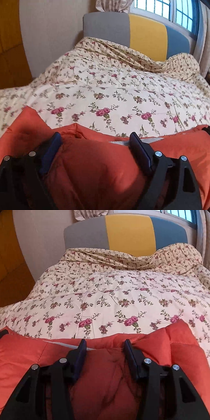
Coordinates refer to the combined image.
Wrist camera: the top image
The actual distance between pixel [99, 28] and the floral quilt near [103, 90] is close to 678 mm.
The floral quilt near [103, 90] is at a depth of 274 mm.
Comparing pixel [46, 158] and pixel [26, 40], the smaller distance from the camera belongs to pixel [46, 158].
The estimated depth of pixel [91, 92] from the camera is 262 mm.
